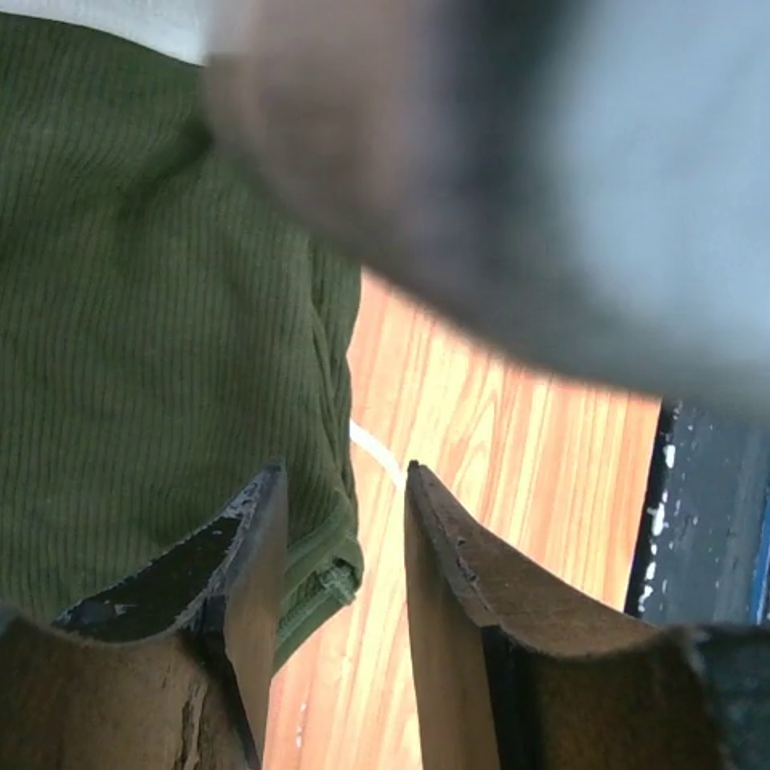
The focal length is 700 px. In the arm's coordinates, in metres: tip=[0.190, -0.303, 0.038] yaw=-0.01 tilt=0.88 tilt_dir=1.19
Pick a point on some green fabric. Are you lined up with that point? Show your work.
Green fabric: at (7, 328)
Where the gripper would land if lowered straight down: (314, 457)
Gap right in the picture ≈ -0.066 m
Gap up in the picture ≈ 0.030 m
Picture right, in the arm's axes = (cos(yaw), sin(yaw)) = (cos(-0.01), sin(-0.01)) = (1.000, -0.010)
Picture up, in the arm's axes = (-sin(yaw), cos(yaw)) = (0.010, 1.000)
Move = gap right * picture right + gap up * picture up = -0.066 * (1.000, -0.010) + 0.030 * (0.010, 1.000) = (-0.066, 0.031) m
Target = tip + move = (0.190, -0.303) + (-0.066, 0.031) = (0.124, -0.272) m
Distance to move = sqrt((-0.066)^2 + 0.031^2) = 0.073 m
Lined up (within 0.02 m)? 0.073 >= 0.02, so no
